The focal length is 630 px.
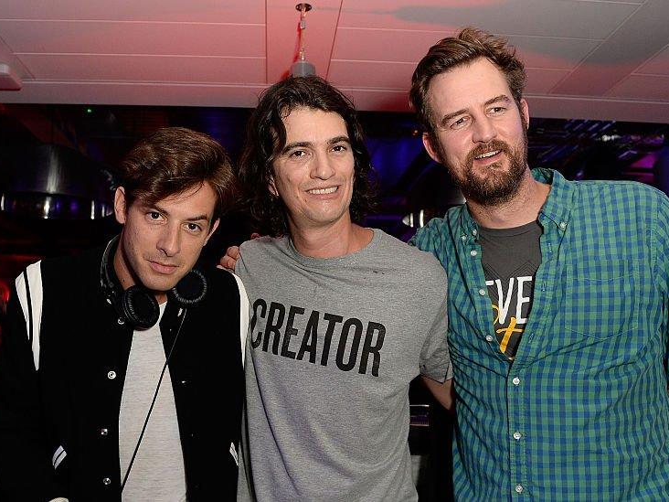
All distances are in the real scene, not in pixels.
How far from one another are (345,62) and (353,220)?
8.77 feet

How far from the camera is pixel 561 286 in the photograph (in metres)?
1.87

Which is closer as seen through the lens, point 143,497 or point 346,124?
point 143,497

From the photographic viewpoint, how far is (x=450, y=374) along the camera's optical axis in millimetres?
2063

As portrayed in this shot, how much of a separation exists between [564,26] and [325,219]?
10.4 feet

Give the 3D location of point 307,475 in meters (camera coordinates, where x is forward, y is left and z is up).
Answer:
(1.72, 0.07, -0.61)

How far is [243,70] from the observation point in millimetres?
4915

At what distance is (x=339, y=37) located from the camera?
4.38 meters

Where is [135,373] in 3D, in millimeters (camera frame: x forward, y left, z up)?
(1857, 593, -365)

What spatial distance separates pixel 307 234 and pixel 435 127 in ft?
1.87

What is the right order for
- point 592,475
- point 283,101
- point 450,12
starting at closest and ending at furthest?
point 592,475 → point 283,101 → point 450,12

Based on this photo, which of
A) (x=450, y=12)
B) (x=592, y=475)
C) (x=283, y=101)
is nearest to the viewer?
(x=592, y=475)

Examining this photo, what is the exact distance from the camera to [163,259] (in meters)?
1.81

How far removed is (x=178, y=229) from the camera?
1.84 meters

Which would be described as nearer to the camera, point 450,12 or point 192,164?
point 192,164

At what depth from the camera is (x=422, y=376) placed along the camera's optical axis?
217 centimetres

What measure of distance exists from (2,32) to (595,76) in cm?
446

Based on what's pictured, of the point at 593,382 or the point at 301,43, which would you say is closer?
the point at 593,382

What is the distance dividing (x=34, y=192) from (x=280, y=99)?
3.54m

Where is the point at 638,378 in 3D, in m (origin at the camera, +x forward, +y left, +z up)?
(1.85, -0.86, -0.36)

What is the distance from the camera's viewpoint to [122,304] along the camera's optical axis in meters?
1.81

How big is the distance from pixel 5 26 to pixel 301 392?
371 cm

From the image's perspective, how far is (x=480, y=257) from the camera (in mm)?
1996
